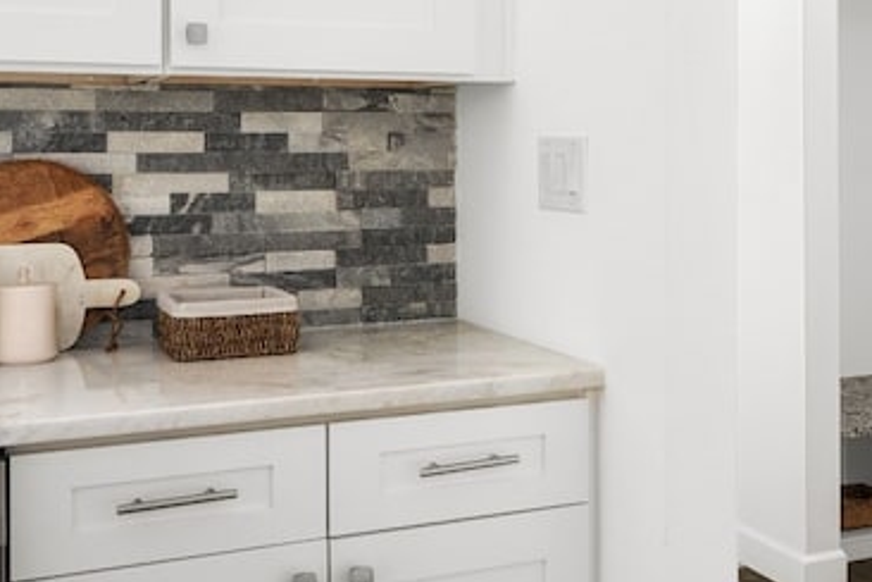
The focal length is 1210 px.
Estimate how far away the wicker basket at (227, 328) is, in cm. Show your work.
Endpoints: (154, 325), (301, 320)
Real span: about 24.5 cm
Apparent span = sqrt((301 - 154)^2 + (325 - 320)^2) = 147 px
Distance from the camera = focal length * real span / apparent span = 1210 * 24.5 / 147 = 201.7 cm
